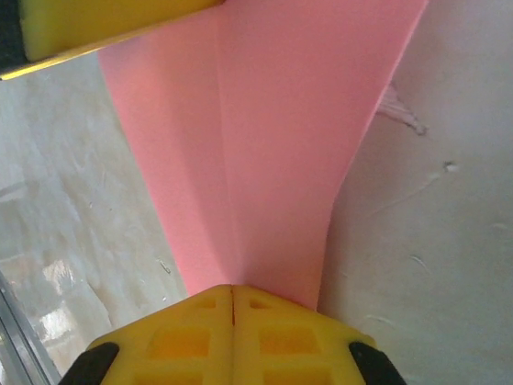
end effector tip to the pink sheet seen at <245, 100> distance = 5.2 cm.
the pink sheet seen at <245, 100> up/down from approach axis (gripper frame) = Up by 5.0 cm.
